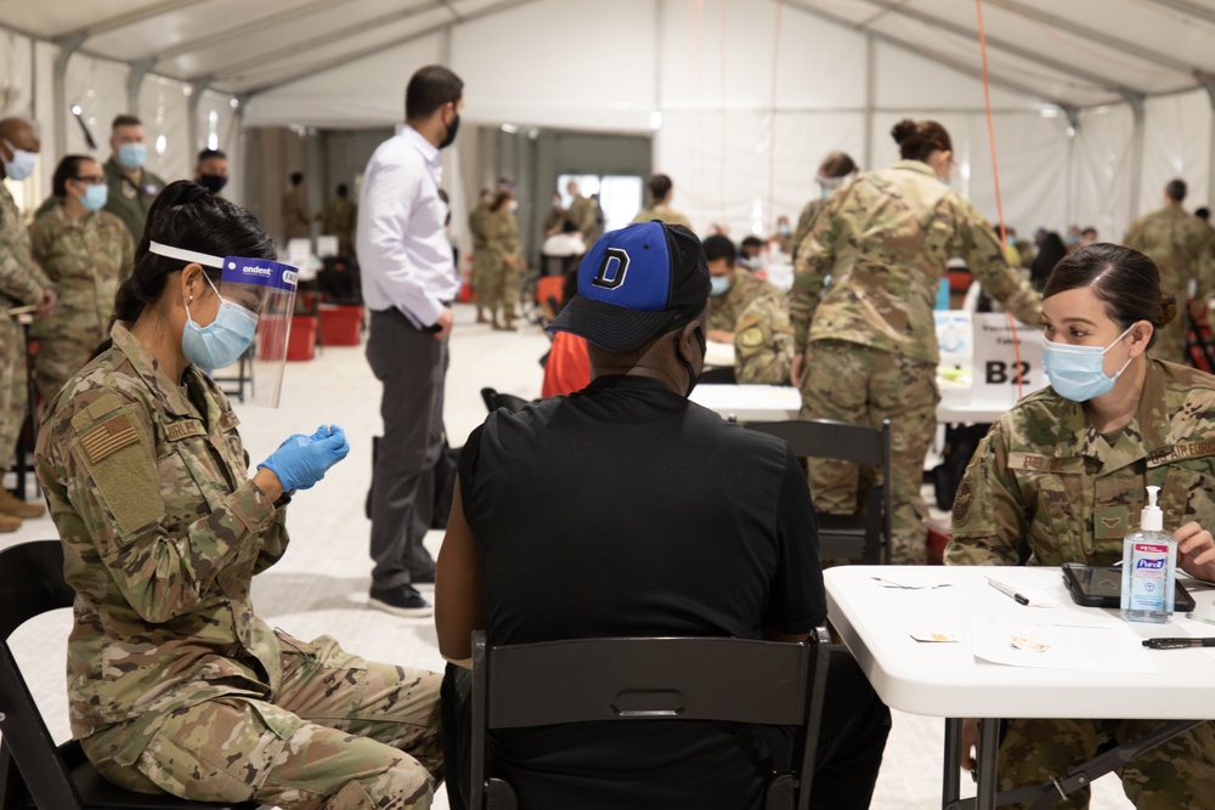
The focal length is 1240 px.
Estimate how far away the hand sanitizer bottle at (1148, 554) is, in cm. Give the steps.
Edge pixels: (1153, 486), (1146, 622)
Real span across the view ≈ 21.4 cm
Span in the image = √((1153 - 1146)² + (622 - 486)²) = 136 px
Distance = focal length × real span / span in the image = 1240 × 21.4 / 136 = 195.1 cm
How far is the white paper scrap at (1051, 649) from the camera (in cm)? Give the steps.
Edge pixels: (971, 640), (1148, 652)
Real span across the view ≈ 25.6 cm
Span in the image = √((1148 - 971)² + (652 - 640)²) = 177 px
Distance = focal length × real span / span in the image = 1240 × 25.6 / 177 = 179.3 cm
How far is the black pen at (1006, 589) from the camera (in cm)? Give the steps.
Edge pixels: (987, 577), (1030, 603)
Real span across the view ≈ 8.5 cm
Span in the image = √((1030 - 987)² + (603 - 577)²) = 50 px
Distance = focal length × real span / span in the image = 1240 × 8.5 / 50 = 210.8 cm
